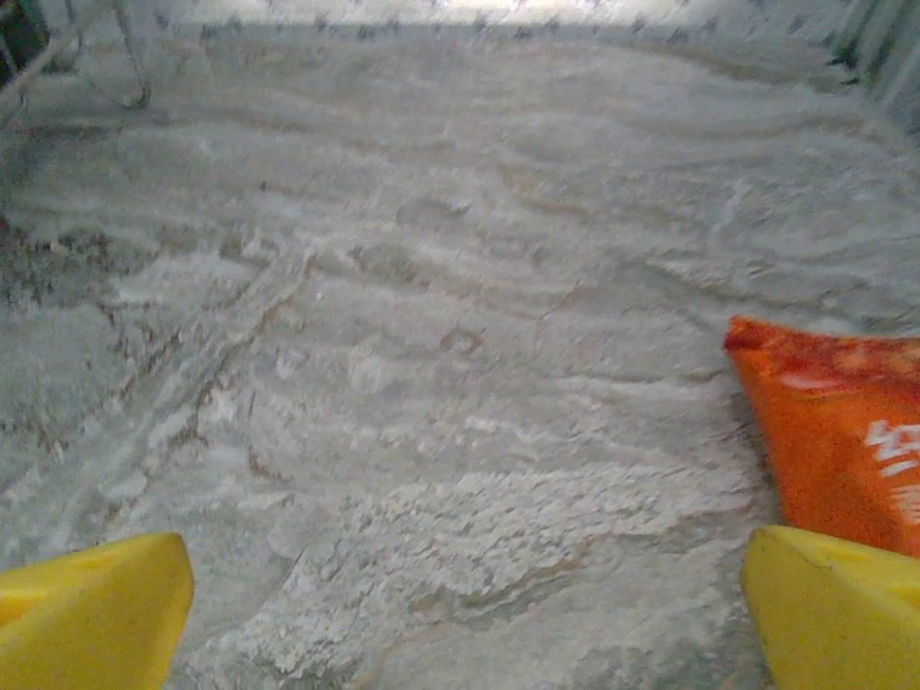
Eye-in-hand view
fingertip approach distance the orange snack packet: 6.3 centimeters
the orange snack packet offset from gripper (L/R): Right 10.3 centimeters
